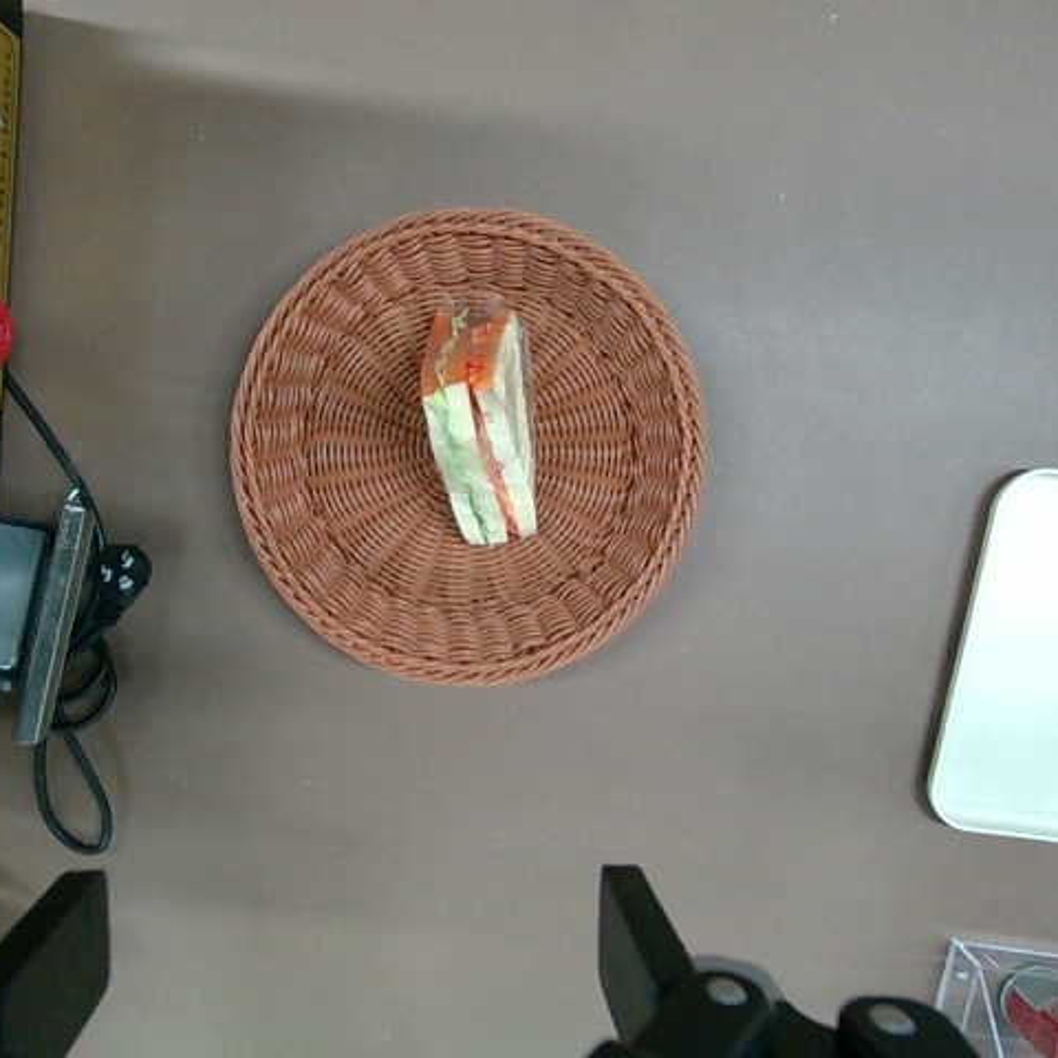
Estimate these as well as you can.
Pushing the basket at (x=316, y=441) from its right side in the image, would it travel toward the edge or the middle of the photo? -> the edge
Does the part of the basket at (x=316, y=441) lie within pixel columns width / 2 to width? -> no
